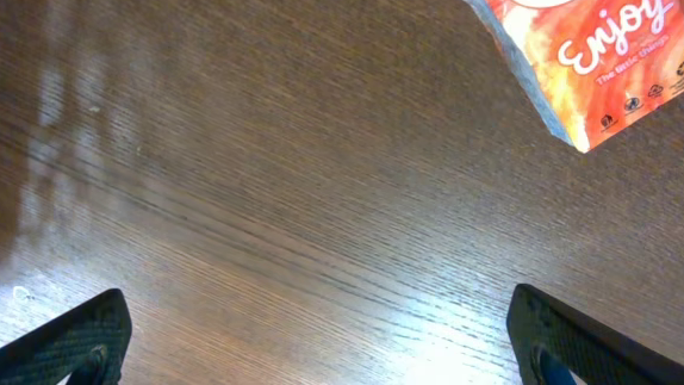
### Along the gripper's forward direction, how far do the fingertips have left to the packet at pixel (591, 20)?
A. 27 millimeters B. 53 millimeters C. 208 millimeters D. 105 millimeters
B.

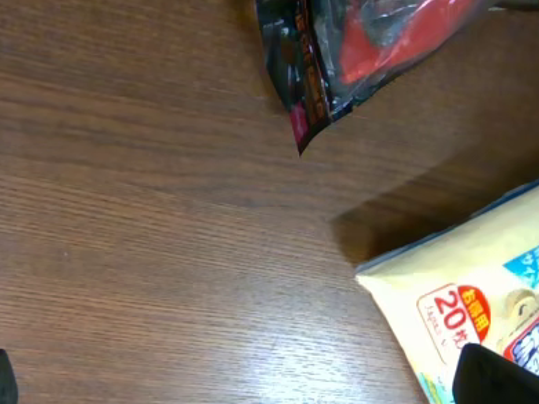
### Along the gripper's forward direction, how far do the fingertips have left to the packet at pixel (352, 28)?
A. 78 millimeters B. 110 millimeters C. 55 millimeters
B.

